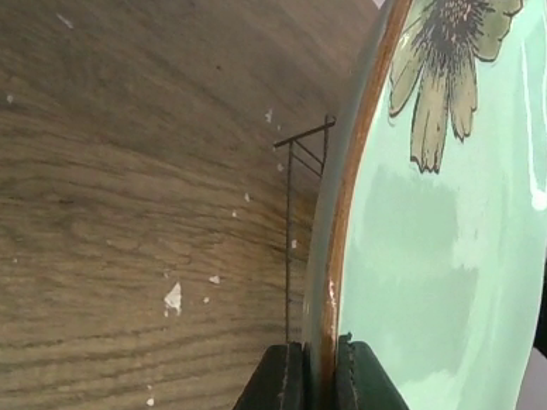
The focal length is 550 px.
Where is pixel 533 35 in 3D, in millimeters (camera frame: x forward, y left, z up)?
(192, -95, 62)

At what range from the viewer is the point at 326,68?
59.8cm

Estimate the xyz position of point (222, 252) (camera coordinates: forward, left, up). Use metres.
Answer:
(0.387, 0.035, -0.033)

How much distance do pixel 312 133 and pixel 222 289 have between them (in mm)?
212

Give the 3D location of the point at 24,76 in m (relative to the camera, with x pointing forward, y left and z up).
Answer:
(0.268, 0.118, 0.061)

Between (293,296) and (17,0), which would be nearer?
(17,0)

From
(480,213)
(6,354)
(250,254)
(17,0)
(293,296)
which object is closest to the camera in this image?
(480,213)

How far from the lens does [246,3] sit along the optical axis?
18.21 inches

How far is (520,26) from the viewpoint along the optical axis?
184mm

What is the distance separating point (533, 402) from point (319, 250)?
2.834 feet

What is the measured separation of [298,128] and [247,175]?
110 mm

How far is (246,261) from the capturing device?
1.347 feet

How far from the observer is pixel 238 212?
1.349 ft

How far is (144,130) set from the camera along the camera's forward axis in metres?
0.336

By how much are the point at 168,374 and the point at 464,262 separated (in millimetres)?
202

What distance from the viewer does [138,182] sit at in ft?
1.068

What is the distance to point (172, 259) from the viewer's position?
1.124 ft

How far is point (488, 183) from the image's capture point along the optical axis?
0.199 m

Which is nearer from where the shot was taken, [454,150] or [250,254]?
[454,150]

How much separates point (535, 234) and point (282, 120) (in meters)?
0.293

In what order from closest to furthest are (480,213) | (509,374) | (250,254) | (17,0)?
(480,213)
(509,374)
(17,0)
(250,254)

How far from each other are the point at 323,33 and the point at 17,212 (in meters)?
0.434

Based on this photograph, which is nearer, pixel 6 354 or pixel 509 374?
pixel 509 374
